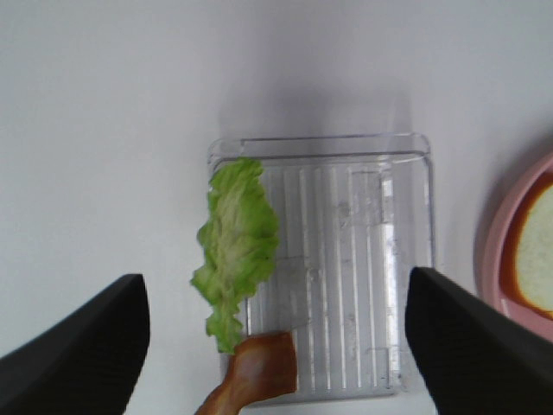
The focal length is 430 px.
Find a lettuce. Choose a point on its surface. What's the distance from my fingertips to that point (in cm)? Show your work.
Where the fingertips would meet: pixel (274, 300), depth ≈ 12.1 cm
Lettuce: pixel (238, 239), depth ≈ 27.2 cm
Ahead = object depth − fingertip depth = 27.2 − 12.1 = 15.1 cm
Right of the fingertips ≈ -2.3 cm
Down from the fingertips ≈ 0.1 cm
Straight-line distance = √(ahead² + right² + down²) = √(15.1² + (-2.3)² + 0.1²) = 15.3 cm
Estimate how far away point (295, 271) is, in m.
0.30
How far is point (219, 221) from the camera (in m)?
0.23
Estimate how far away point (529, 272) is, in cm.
29.0
